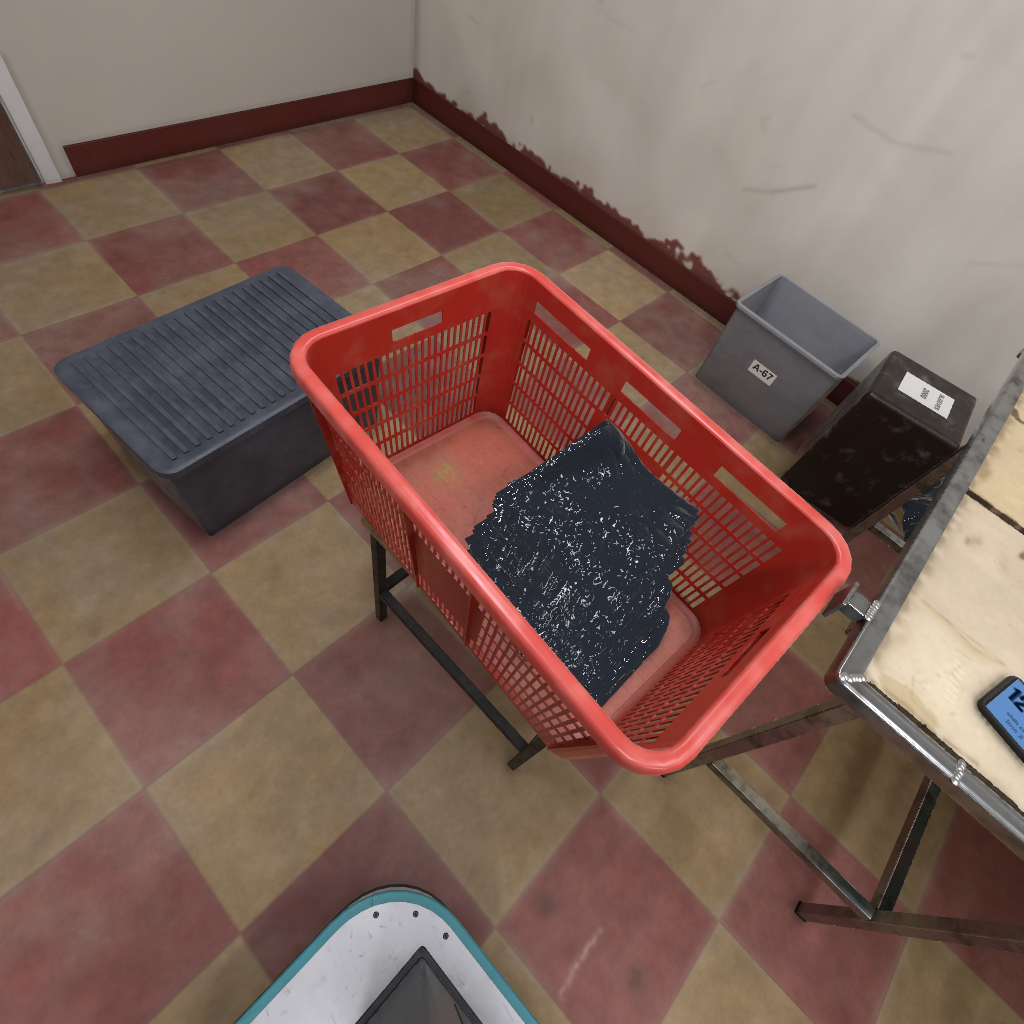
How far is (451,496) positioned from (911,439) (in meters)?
1.26

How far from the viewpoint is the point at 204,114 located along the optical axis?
6.961ft

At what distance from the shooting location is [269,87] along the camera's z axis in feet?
7.28

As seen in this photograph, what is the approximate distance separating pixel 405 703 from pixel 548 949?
0.54 meters

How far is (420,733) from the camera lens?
3.950 ft

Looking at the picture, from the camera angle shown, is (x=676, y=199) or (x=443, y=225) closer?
(x=676, y=199)

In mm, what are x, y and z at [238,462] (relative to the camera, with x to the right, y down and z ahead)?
(-616, -111, 1243)

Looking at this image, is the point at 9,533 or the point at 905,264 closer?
the point at 9,533

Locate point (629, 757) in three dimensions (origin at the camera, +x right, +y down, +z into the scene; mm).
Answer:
(109, 228, 513)

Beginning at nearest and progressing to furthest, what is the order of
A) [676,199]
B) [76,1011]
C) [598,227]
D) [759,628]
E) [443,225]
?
[759,628] → [76,1011] → [676,199] → [443,225] → [598,227]

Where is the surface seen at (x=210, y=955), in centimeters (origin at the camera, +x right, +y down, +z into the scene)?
(-52.2, 76.8, 95.5)

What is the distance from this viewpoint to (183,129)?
2.10 metres

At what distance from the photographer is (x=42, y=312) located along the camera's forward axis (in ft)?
5.32

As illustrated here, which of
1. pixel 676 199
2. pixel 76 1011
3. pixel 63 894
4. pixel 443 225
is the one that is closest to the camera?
pixel 76 1011

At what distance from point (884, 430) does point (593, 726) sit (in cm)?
139.7

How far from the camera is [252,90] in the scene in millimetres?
2183

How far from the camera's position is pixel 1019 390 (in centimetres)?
92.7

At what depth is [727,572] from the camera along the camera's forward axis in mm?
1575

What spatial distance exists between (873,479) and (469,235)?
1696 mm

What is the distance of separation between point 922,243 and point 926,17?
541 millimetres

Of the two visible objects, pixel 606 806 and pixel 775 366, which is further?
pixel 775 366

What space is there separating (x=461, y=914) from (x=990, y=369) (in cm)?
206.6

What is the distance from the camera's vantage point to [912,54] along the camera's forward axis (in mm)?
1441
